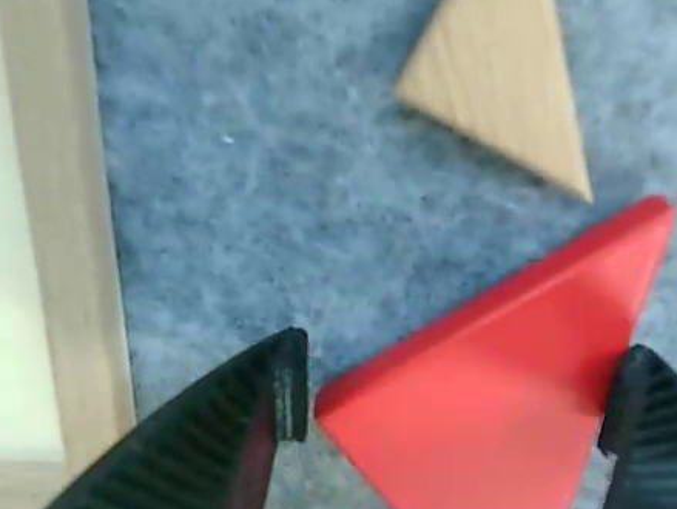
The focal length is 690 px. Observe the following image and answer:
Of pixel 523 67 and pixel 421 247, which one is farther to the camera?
pixel 421 247

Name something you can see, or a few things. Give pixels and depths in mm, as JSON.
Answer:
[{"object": "plain wooden triangle", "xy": [503, 50], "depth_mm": 98}]

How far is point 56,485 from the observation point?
134 mm

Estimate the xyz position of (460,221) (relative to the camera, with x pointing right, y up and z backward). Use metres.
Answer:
(0.021, 0.006, -0.117)

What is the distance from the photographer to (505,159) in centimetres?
11.3

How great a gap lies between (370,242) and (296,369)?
25mm

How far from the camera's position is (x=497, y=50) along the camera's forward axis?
98mm

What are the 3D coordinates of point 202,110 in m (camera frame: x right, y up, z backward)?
(-0.022, 0.023, -0.112)

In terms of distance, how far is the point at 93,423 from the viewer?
126 millimetres

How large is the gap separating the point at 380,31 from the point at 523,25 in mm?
22

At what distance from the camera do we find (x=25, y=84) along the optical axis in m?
0.10

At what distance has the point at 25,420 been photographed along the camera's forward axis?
0.14 metres

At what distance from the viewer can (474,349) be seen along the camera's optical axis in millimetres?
115

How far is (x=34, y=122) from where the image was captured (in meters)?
0.11

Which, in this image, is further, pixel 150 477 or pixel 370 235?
pixel 370 235
